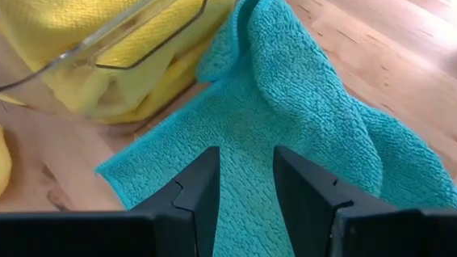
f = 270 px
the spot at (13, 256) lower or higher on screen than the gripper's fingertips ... lower
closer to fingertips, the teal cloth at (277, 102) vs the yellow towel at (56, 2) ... the teal cloth
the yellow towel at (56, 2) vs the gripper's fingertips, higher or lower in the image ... higher
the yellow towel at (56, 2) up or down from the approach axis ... up
